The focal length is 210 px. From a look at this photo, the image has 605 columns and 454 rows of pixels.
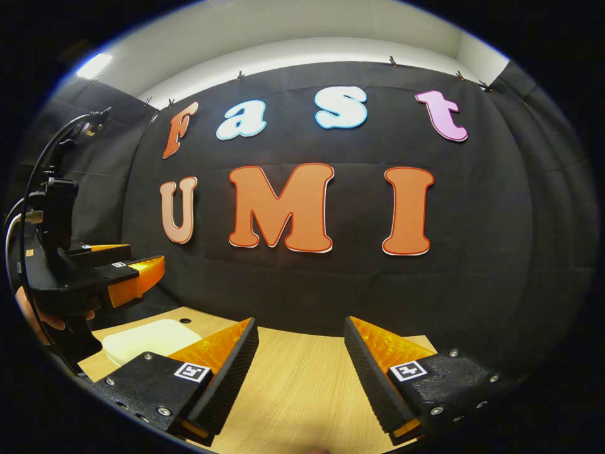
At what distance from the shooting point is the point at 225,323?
2.136 feet

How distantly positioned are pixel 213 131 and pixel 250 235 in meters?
0.505

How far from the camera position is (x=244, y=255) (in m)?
0.632

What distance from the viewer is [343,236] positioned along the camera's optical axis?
55.9cm

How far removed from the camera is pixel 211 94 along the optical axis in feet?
2.247

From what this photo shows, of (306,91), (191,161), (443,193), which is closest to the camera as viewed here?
(443,193)

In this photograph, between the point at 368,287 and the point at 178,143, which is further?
the point at 178,143

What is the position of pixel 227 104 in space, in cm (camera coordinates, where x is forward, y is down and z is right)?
(65.9, -58.4, -30.7)

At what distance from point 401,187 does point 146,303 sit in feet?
3.744

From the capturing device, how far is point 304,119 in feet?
1.903

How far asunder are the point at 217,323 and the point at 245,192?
560mm

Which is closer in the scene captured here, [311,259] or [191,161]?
[311,259]

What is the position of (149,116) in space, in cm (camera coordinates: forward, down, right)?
(79.7, -80.4, -95.3)

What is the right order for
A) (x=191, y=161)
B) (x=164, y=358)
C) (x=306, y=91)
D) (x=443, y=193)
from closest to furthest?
(x=164, y=358), (x=443, y=193), (x=306, y=91), (x=191, y=161)

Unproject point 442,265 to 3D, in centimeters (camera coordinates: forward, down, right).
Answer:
(49.7, 12.9, 42.5)

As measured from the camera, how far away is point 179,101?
2.415 feet

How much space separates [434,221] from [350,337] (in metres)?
0.530

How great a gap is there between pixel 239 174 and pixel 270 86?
44.5 centimetres

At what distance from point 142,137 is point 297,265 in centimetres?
120.8

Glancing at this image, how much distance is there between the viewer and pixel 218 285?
0.666 m

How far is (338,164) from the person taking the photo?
55.7 cm

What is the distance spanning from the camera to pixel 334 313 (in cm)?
58.0

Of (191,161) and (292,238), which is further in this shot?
(191,161)
